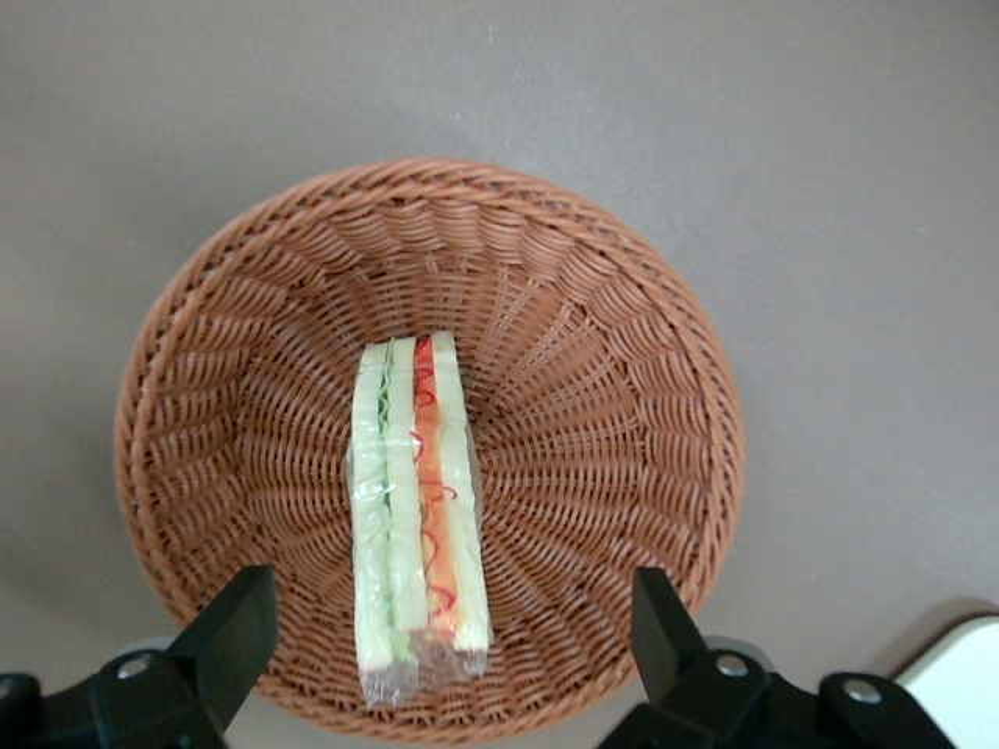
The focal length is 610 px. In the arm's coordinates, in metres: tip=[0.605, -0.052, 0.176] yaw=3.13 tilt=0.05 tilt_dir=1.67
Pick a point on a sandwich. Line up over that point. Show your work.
Sandwich: at (415, 515)
Spot straight below the gripper: (473, 452)
Gap right in the image ≈ -0.022 m
Gap up in the image ≈ -0.017 m
Image right, in the arm's axes = (cos(yaw), sin(yaw)) = (cos(3.13), sin(3.13)) = (-1.000, 0.012)
Image up, in the arm's axes = (-sin(yaw), cos(yaw)) = (-0.012, -1.000)
Move = gap right * image right + gap up * image up = -0.022 * (-1.000, 0.012) + (-0.017) * (-0.012, -1.000) = (0.022, 0.017) m
New position = tip + move = (0.605, -0.052) + (0.022, 0.017) = (0.627, -0.035) m
Length of the move = sqrt(0.022^2 + 0.017^2) = 0.028 m
Lined up before moving (within 0.02 m)? 0.028 >= 0.02, so no
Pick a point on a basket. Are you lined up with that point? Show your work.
Basket: at (625, 406)
Spot straight below the gripper: (473, 452)
Gap right in the image ≈ 0.078 m
Gap up in the image ≈ 0.004 m
Image right, in the arm's axes = (cos(yaw), sin(yaw)) = (cos(3.13), sin(3.13)) = (-1.000, 0.012)
Image up, in the arm's axes = (-sin(yaw), cos(yaw)) = (-0.012, -1.000)
Move = gap right * image right + gap up * image up = 0.078 * (-1.000, 0.012) + 0.004 * (-0.012, -1.000) = (-0.078, -0.003) m
New position = tip + move = (0.605, -0.052) + (-0.078, -0.003) = (0.527, -0.055) m
Length of the move = sqrt((-0.078)^2 + (-0.003)^2) = 0.078 m
Lined up (within 0.02 m)? 0.078 >= 0.02, so no
